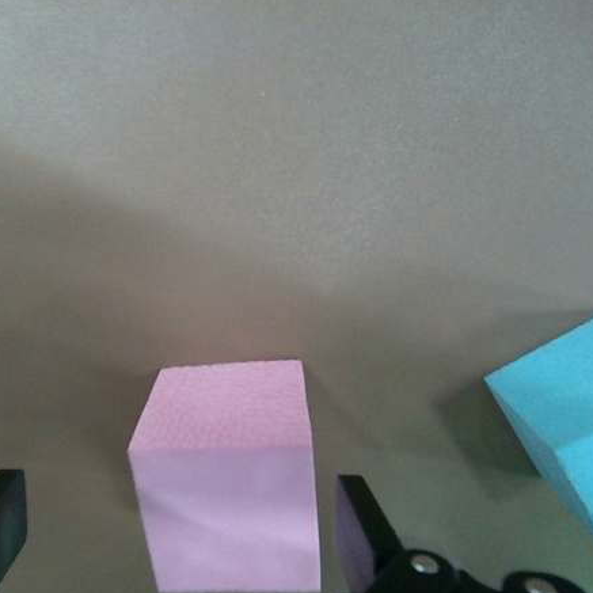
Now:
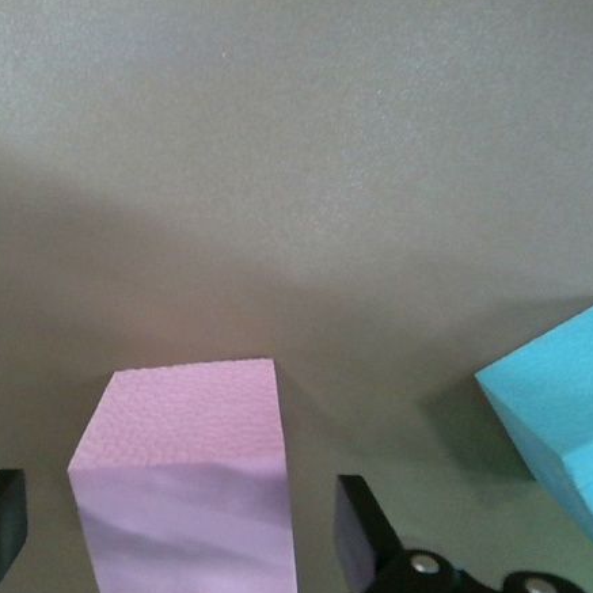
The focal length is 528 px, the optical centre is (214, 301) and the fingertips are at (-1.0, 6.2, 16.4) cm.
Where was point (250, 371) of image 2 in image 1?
[281, 370]
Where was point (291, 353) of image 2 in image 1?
[317, 355]
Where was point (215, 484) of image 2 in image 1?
[252, 467]
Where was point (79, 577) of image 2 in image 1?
[134, 544]
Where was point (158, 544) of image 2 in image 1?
[200, 518]
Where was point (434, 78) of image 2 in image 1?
[450, 113]
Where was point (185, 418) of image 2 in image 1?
[225, 410]
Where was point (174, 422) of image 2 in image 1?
[215, 413]
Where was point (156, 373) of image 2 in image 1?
[198, 371]
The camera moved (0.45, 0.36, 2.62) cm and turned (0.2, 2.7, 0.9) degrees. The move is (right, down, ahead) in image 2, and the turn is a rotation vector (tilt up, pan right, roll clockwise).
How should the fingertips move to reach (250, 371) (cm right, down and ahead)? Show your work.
Match in image 1: (281, 370)
Lens distortion: small
Corrected for the turn = (281, 370) rotated by (-0.2, -2.7, -0.9) degrees = (257, 371)
Shift in x = 257 − 250 = 7 px, too small to triangulate
Estimated depth ≈ 19.1 cm
Right of the camera = (x − centre x) × depth / focal length = (250 − 214) × 19.1 / 528 = 1.3 cm
Down from the camera = (y − centre y) × depth / focal length = (371 − 301) × 19.1 / 528 = 2.5 cm
From the fingertips = (right, down, depth) − fingertips = (1.3, 2.5, 19.1) − (-1.0, 6.2, 16.4) = (2.3, -3.7, 2.7) cm
Between the fingers? no
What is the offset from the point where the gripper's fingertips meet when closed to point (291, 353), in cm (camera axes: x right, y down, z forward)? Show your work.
Match in image 1: (317, 355)
Lens distortion: small
Corrected for the turn = (317, 355) rotated by (-0.2, -2.7, -0.9) degrees = (292, 355)
Shift in y = 355 − 353 = 2 px, too small to triangulate
Estimated depth ≈ 20.0 cm
Right of the camera = (x − centre x) × depth / focal length = (291 − 214) × 20.0 / 528 = 2.9 cm
Down from the camera = (y − centre y) × depth / focal length = (353 − 301) × 20.0 / 528 = 2.0 cm
From the fingertips = (right, down, depth) − fingertips = (2.9, 2.0, 20.0) − (-1.0, 6.2, 16.4) = (3.9, -4.2, 3.6) cm
Between the fingers? no
